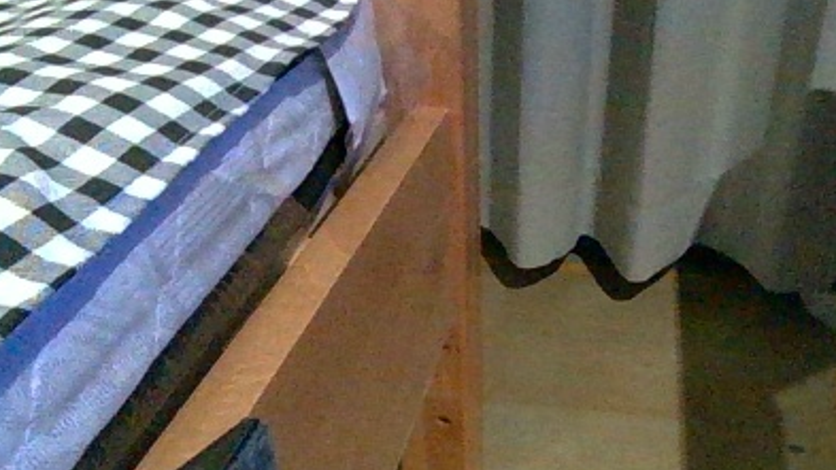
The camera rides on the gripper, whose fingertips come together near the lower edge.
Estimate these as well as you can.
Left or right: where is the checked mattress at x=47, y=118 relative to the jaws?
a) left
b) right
a
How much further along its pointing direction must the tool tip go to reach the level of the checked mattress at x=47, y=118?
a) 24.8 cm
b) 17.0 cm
b
